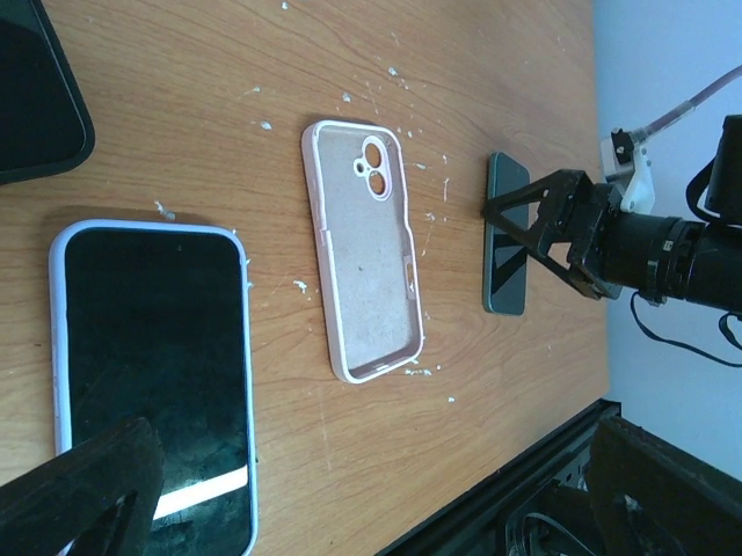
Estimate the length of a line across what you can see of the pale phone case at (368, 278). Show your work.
Physical size ≈ 15.1 cm
Edges: (348, 123), (381, 373)
Size in the image = √((381 - 348)² + (373 - 123)²) = 252 px
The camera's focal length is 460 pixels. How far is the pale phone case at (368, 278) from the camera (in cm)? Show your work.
Distance = focal length × physical size / size in the image = 460 × 15.1 / 252 = 27.6 cm
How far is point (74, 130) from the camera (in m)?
0.160
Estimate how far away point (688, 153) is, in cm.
63.5
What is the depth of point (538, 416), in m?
0.476
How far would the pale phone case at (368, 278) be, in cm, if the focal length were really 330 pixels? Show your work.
Distance = focal length × physical size / size in the image = 330 × 15.1 / 252 = 19.8 cm
